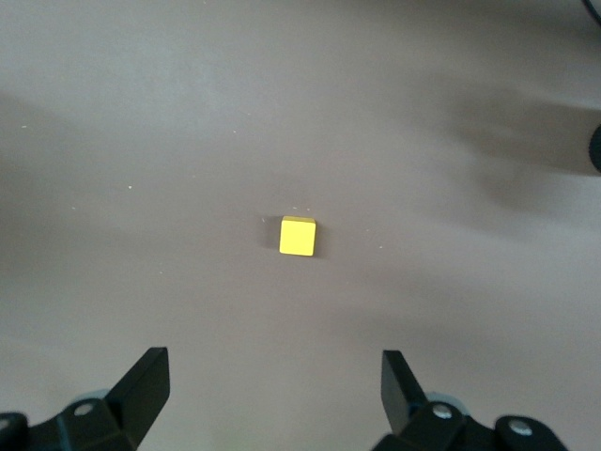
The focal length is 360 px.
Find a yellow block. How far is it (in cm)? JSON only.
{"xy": [297, 239], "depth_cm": 53.9}
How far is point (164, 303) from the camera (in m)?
0.61
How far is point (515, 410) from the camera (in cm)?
62.4
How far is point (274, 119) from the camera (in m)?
0.56
